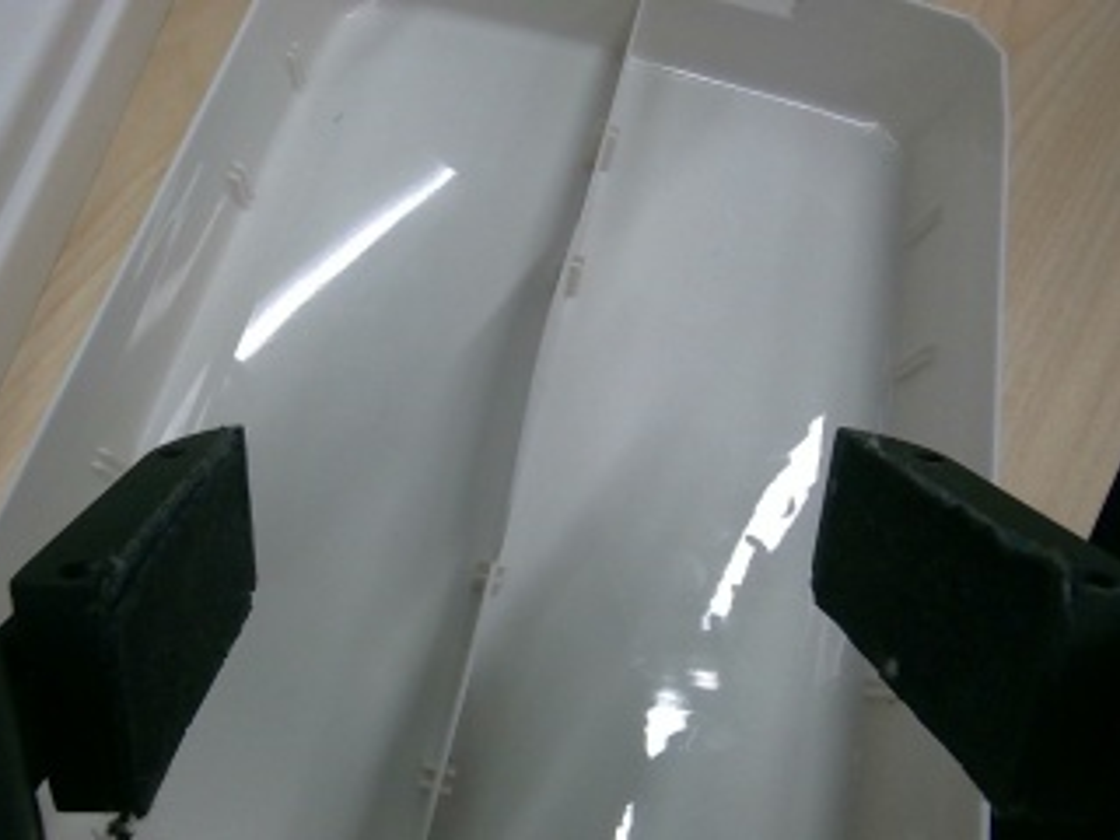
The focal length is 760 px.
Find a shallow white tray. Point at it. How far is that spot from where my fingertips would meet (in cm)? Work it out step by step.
Where the fingertips would meet: at (533, 471), depth ≈ 11.4 cm
Shallow white tray: at (544, 267), depth ≈ 18.8 cm
Ahead = object depth − fingertip depth = 18.8 − 11.4 = 7.4 cm
Right of the fingertips ≈ 0.9 cm
Down from the fingertips ≈ -4.5 cm
Distance = √(ahead² + right² + down²) = √(7.4² + 0.9² + (-4.5)²) = 8.7 cm
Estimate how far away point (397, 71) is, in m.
0.205
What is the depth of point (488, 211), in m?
0.192
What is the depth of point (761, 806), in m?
0.151
